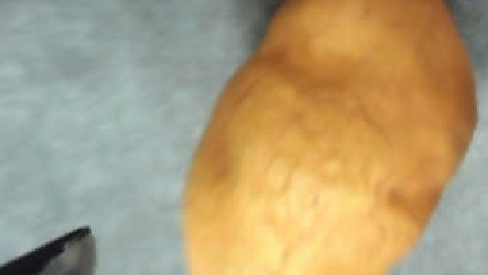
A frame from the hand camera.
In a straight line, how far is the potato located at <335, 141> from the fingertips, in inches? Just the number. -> 1.1
